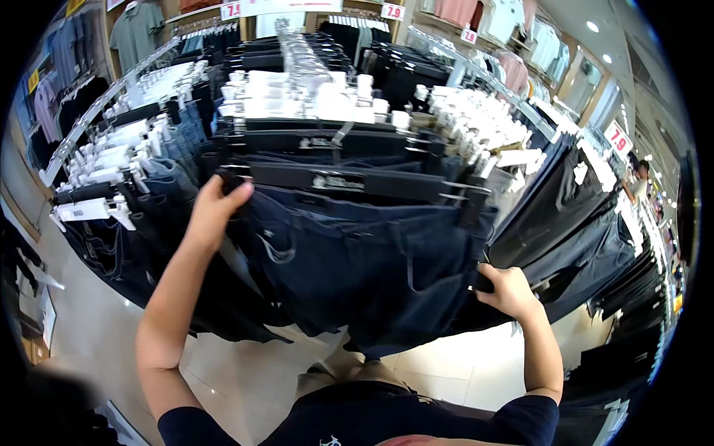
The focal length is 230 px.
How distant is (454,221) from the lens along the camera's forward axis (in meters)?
0.248

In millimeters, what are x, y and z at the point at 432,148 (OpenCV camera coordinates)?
(114, -81, 277)

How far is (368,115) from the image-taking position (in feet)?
1.224

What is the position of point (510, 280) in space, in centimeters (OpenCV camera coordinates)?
(25.6, 11.0, 27.4)

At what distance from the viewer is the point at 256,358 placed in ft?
3.240

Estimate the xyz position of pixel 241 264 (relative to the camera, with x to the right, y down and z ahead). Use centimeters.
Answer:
(-29.6, 15.5, 59.2)

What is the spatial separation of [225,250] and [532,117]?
30.26 inches

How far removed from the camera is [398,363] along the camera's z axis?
114.6 cm

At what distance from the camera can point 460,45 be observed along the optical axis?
174.3cm

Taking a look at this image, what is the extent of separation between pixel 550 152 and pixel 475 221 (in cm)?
122.6

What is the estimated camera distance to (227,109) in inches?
14.12

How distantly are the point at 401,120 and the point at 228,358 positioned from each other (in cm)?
135.8

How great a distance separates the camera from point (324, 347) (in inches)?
45.17

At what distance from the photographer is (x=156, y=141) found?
1.012ft

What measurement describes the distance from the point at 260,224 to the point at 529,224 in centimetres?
152.5

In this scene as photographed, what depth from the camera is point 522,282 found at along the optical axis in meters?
0.269
